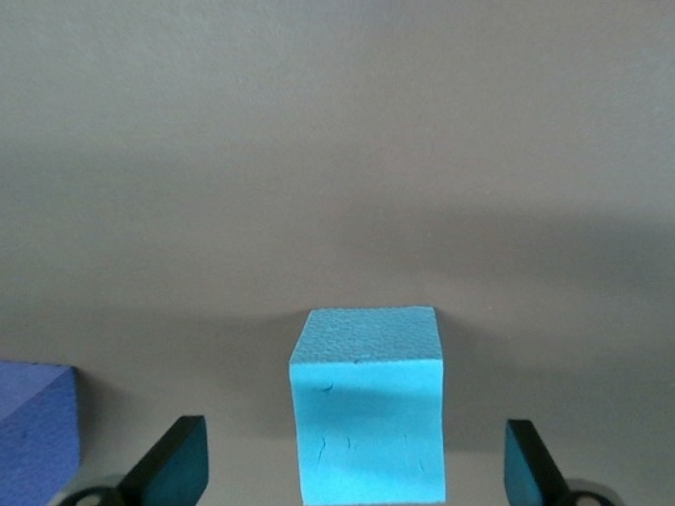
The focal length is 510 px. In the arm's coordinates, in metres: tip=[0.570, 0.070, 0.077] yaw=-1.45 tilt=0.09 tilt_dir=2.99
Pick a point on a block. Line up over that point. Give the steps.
Block: pixel (366, 367)
Spot straight below the gripper: (365, 392)
Error right in the picture ≈ 0.000 m
Error up in the picture ≈ 0.009 m
Picture right, in the arm's axes = (cos(yaw), sin(yaw)) = (cos(-1.45), sin(-1.45)) = (0.121, -0.993)
Picture up, in the arm's axes = (-sin(yaw), cos(yaw)) = (0.993, 0.121)
Move = error right · picture right + error up · picture up = 0.000 · (0.121, -0.993) + 0.009 · (0.993, 0.121) = (0.009, 0.001) m
Target = tip + move = (0.570, 0.070) + (0.009, 0.001) = (0.579, 0.071) m
Length of the move = √(0.009² + 0.001²) = 0.009 m
Already lined up (within 0.02 m)? 0.009 < 0.02, so yes
